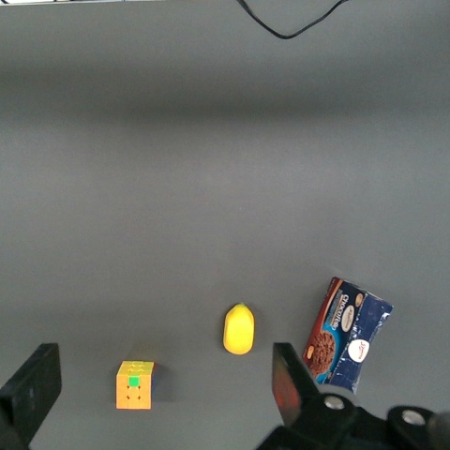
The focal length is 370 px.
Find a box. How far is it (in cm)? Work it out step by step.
Location: (352, 314)
Edges: (315, 323), (368, 348)
Size in pixels = sqrt((368 - 315)**2 + (348 - 323)**2) = 59 px
Physical size ~ 8.9 cm
Distance = focal length * physical size / size in pixels = 370 * 8.9 / 59 = 55.8 cm
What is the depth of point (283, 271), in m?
0.615
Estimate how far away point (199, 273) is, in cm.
61.9
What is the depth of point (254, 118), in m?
0.600
